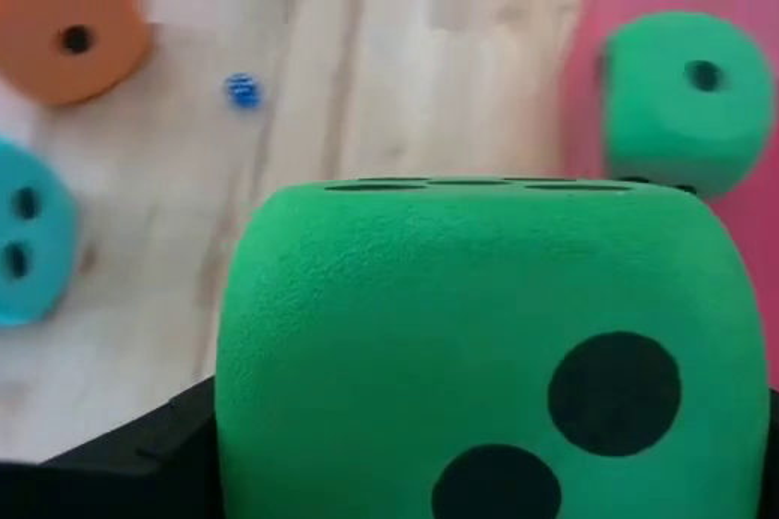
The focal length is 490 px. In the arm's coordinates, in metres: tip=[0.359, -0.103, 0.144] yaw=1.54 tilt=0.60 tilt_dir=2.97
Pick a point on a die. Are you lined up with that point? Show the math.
Die: pixel (488, 360)
Spot straight below the gripper: (469, 359)
Gap right in the image ≈ -0.006 m (measured parallel to the ground, though from here the point appears right of the landing spot)
Gap up in the image ≈ -0.003 m
Image right, in the arm's axes = (cos(yaw), sin(yaw)) = (cos(1.54), sin(1.54)) = (0.031, 1.000)
Image up, in the arm's axes = (-sin(yaw), cos(yaw)) = (-1.000, 0.031)
Move = gap right * image right + gap up * image up = -0.006 * (0.031, 1.000) + (-0.003) * (-1.000, 0.031) = (0.003, -0.006) m
New position = tip + move = (0.359, -0.103) + (0.003, -0.006) = (0.362, -0.109) m
Length of the move = sqrt(0.003^2 + (-0.006)^2) = 0.007 m
Lined up (within 0.02 m)? 0.007 < 0.02, so yes
